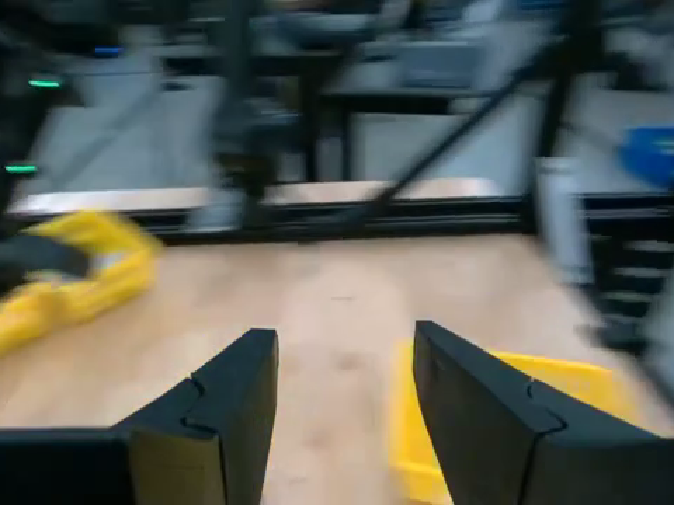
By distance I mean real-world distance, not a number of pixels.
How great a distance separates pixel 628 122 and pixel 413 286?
140.12 inches

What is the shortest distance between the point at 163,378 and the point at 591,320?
1.393 feet

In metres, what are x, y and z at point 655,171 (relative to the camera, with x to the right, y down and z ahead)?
(1.725, -0.440, 2.606)

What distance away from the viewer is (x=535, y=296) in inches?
20.07

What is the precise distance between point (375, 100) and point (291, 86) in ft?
0.619

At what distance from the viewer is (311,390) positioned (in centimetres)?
39.4

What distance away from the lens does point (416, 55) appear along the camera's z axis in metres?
1.002

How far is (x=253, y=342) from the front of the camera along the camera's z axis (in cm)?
9.0

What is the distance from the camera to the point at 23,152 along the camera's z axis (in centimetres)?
28.0

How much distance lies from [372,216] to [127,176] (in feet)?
8.651

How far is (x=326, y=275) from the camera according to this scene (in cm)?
53.7

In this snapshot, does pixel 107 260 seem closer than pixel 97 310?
No

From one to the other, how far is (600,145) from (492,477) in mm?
3452

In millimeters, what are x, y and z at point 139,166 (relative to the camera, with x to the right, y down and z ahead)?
(-1314, -574, 2926)

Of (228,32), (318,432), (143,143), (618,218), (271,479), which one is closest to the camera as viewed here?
(271,479)

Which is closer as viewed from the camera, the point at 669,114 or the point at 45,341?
the point at 45,341

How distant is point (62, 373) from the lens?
1.316 feet

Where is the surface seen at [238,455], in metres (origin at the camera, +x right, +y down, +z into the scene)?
(-0.015, 0.030, 0.067)

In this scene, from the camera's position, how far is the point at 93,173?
2.841m

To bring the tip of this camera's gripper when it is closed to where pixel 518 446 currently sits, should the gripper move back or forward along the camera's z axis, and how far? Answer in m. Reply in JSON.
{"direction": "back", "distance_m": 0.045}

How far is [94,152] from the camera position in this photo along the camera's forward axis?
10.332 ft

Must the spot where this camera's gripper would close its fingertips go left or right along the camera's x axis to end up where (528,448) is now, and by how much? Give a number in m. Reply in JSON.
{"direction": "right", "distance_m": 0.025}

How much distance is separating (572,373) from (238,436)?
348 mm

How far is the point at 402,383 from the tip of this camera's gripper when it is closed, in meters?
0.242

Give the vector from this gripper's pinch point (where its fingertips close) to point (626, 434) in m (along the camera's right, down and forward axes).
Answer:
(0.036, 0.004, -0.048)

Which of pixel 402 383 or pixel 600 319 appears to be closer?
pixel 402 383

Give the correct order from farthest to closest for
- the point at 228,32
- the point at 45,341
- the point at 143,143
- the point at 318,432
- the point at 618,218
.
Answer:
the point at 143,143 → the point at 618,218 → the point at 228,32 → the point at 45,341 → the point at 318,432
